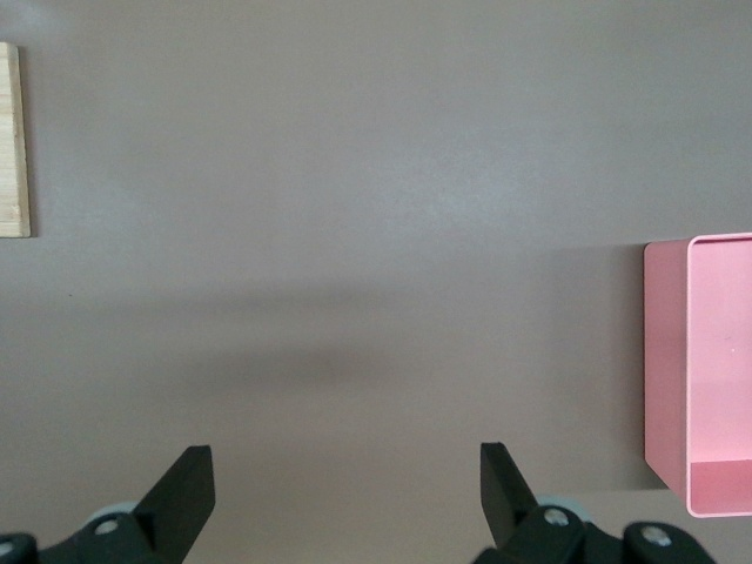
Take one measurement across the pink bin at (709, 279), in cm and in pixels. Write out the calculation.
True size ≈ 33.4 cm
Edge pixels: (697, 236), (697, 516)
Apparent size = 516 - 236 = 280 px
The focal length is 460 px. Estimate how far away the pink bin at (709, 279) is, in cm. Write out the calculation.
Distance = focal length * true size / apparent size = 460 * 33.4 / 280 = 54.9 cm
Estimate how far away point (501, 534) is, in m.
0.125
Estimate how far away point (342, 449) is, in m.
0.616
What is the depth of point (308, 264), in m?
0.593
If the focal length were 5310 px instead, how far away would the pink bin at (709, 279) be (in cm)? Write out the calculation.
Distance = focal length * true size / apparent size = 5310 * 33.4 / 280 = 633.4 cm
